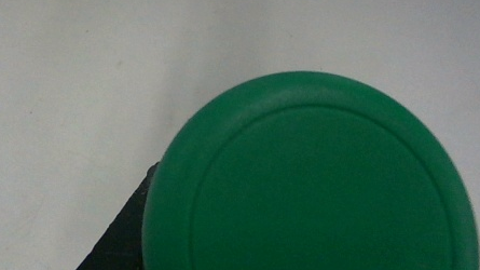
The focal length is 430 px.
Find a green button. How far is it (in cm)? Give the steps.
Location: (312, 207)
Edge pixels: (146, 201), (469, 201)
Apparent size = 469 - 146 = 323 px
Actual size ≈ 4.8 cm
Depth = focal length * actual size / apparent size = 430 * 4.8 / 323 = 6.4 cm
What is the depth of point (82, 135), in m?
0.29
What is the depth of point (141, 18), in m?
0.36
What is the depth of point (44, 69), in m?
0.33
